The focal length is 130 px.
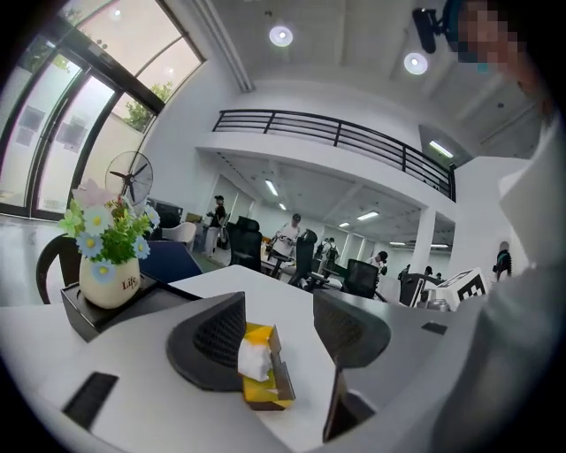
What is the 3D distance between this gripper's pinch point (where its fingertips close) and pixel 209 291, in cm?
46.7

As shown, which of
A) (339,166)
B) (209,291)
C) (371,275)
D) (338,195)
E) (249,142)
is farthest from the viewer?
(338,195)

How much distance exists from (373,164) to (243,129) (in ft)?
9.507

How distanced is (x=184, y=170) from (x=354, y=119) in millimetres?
4090

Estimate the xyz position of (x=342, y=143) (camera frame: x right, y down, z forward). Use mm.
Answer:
(1261, -1663, 2285)

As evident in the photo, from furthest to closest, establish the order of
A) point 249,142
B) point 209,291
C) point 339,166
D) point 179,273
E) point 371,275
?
1. point 249,142
2. point 339,166
3. point 371,275
4. point 179,273
5. point 209,291

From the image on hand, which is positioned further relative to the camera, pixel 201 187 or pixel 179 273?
pixel 201 187

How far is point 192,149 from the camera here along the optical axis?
261.5cm

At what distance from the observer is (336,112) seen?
237.4cm

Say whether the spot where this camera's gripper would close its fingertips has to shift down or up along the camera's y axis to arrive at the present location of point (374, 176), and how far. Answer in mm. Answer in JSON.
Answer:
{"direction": "up", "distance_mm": 922}

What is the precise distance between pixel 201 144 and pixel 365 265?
415.1 cm

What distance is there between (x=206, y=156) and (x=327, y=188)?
341.2 cm

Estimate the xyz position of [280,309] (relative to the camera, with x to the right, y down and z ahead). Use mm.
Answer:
(3, 333, 484)

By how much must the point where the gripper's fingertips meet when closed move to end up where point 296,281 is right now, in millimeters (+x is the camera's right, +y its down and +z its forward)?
(191, 606, 1397)

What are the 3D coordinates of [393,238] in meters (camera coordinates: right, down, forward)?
(4.621, 0.496, 4.481)

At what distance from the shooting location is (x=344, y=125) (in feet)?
7.485

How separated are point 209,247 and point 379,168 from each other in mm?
4194

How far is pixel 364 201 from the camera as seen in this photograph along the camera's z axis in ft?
10.862

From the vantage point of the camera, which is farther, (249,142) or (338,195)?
(338,195)

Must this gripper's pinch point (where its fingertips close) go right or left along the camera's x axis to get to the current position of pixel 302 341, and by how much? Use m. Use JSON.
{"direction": "right", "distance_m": 0.059}

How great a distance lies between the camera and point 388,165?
6.247 ft

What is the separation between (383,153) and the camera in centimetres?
212.1

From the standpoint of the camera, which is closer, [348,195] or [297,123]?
[297,123]

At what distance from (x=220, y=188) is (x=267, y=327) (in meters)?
4.663

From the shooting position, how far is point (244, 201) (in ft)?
17.601

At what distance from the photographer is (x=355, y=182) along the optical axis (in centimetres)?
256.2

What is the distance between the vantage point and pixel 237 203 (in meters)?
5.062
